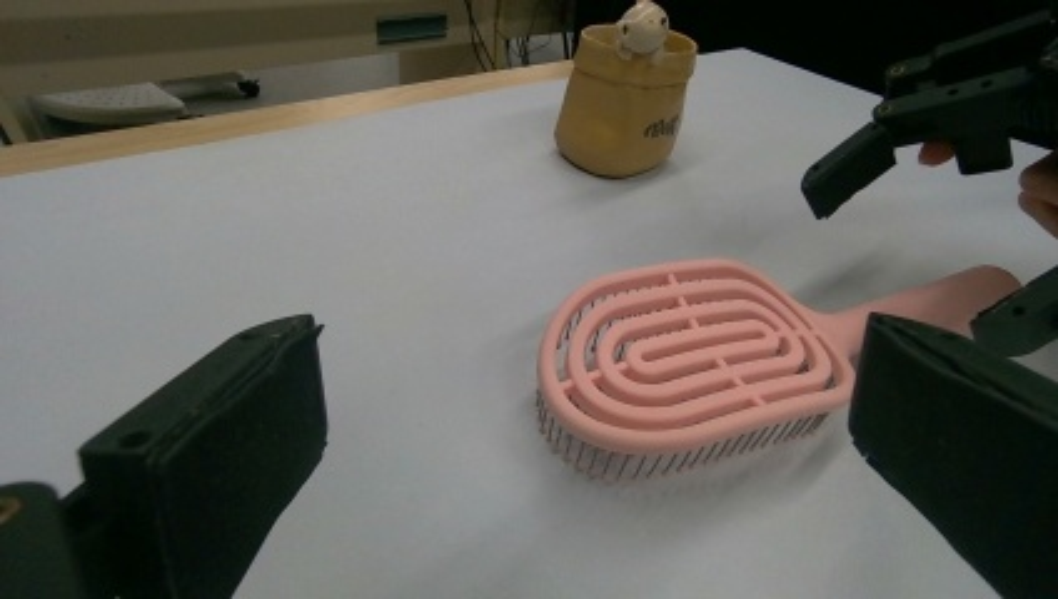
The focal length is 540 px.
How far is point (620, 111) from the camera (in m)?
0.33
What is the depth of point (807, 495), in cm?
18.4
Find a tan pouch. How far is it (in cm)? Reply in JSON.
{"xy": [625, 106], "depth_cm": 32.5}
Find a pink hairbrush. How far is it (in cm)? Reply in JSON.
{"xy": [684, 358], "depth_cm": 18.5}
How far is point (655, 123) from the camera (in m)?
0.34
